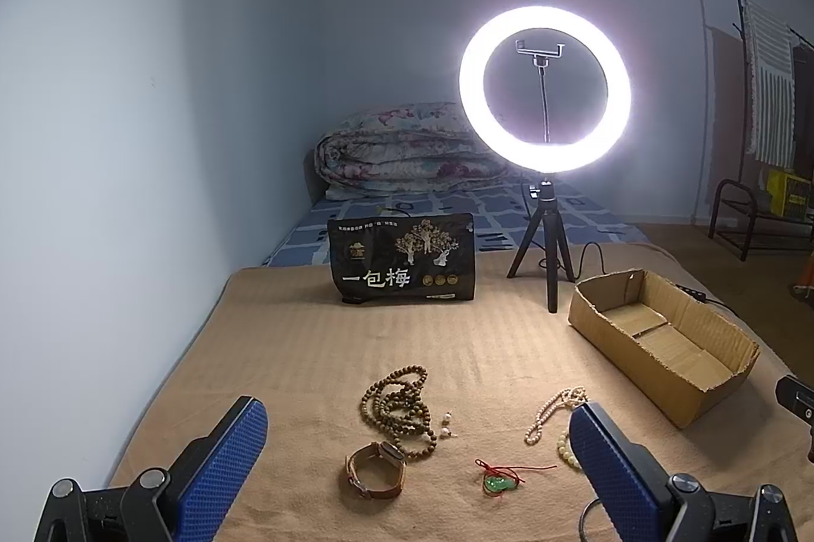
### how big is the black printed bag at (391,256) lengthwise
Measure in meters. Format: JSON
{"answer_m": 0.236}

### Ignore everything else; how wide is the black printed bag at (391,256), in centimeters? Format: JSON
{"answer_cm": 13.1}

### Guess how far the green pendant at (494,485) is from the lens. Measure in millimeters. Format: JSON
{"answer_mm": 306}

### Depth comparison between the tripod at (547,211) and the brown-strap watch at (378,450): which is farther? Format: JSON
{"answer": "tripod"}

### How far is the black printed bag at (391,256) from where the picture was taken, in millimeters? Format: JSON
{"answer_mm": 590}

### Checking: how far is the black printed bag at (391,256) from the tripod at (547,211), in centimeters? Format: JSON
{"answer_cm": 26.4}

